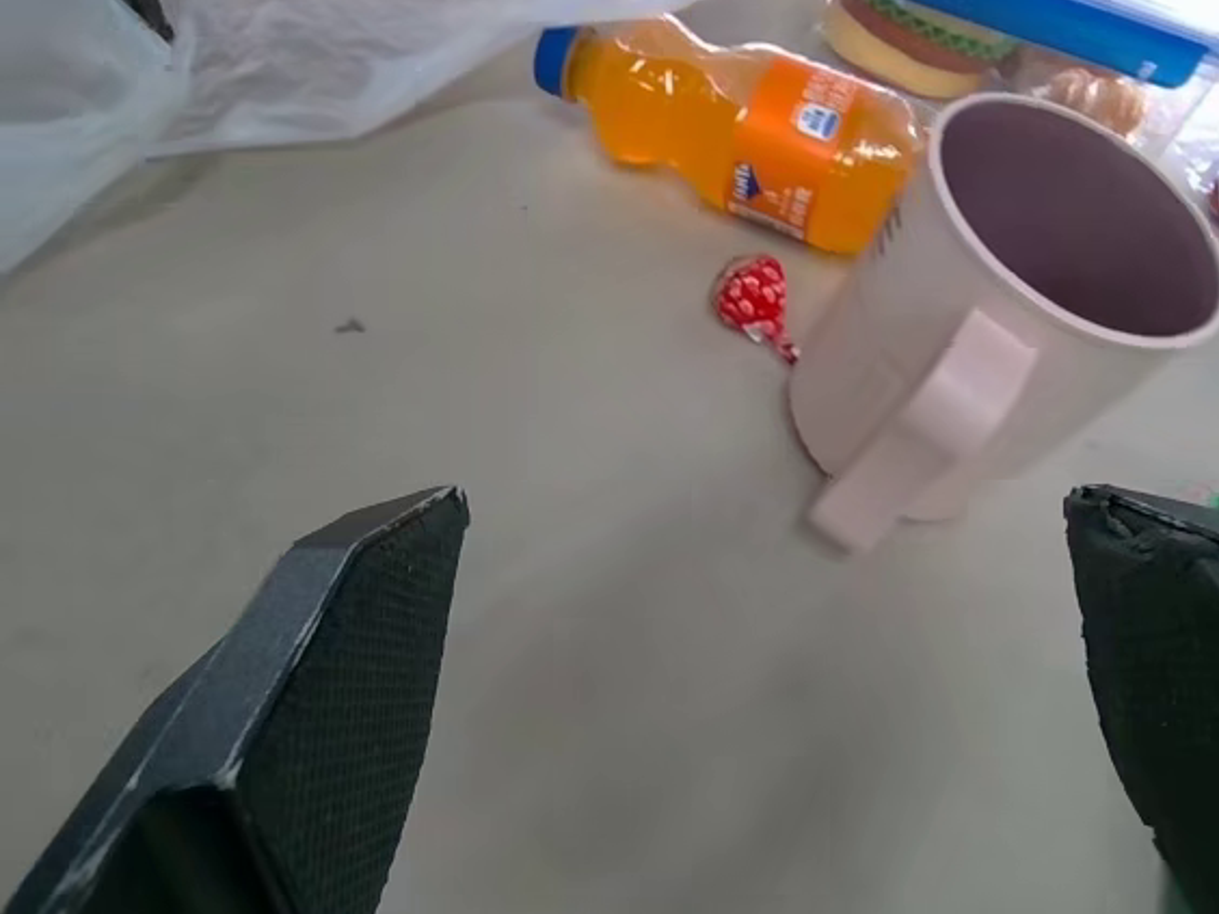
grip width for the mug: 0.073m.
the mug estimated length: 0.118m.
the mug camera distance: 0.180m.
